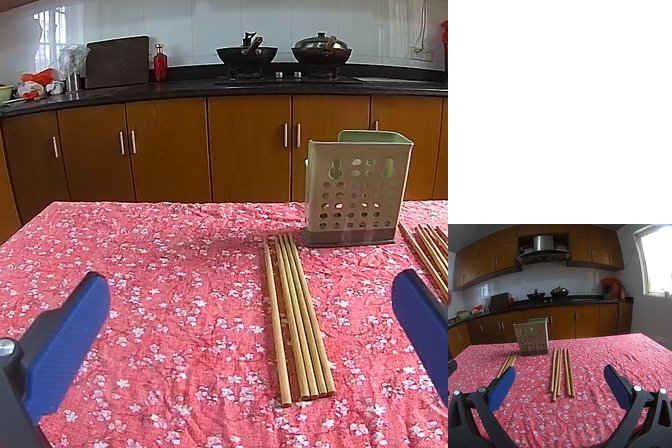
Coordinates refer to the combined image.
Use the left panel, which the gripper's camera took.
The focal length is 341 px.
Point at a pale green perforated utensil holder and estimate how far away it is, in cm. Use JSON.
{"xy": [356, 190], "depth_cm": 41.0}
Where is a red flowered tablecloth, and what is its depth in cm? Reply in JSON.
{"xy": [153, 318], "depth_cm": 30.8}
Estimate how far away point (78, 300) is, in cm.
8.9
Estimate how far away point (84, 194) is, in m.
1.587
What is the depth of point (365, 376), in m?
0.233
